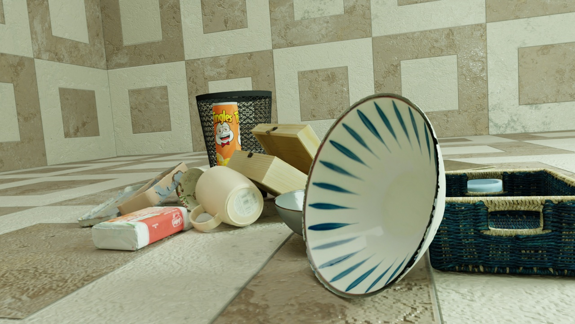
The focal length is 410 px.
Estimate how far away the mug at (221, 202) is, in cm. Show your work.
Edges: (190, 211), (262, 211)
Actual span ≈ 10.9 cm
Apparent span = 262 − 190 = 72 px
Depth = focal length × actual span ÷ apparent span = 410 × 10.9 ÷ 72 = 62.1 cm
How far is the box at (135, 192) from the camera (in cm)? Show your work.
Edges: (78, 219), (185, 171)
Actual span ≈ 22.4 cm
Apparent span = √((185 − 78)² + (219 − 171)²) = 117 px
Depth = focal length × actual span ÷ apparent span = 410 × 22.4 ÷ 117 = 78.5 cm
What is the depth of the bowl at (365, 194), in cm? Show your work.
Edges: (371, 95), (371, 295)
Actual span ≈ 18.1 cm
Apparent span = 295 − 95 = 200 px
Depth = focal length × actual span ÷ apparent span = 410 × 18.1 ÷ 200 = 37.1 cm
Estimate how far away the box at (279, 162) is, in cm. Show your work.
Edges: (228, 161), (312, 161)
Actual span ≈ 14.8 cm
Apparent span = 312 − 228 = 84 px
Depth = focal length × actual span ÷ apparent span = 410 × 14.8 ÷ 84 = 72.2 cm
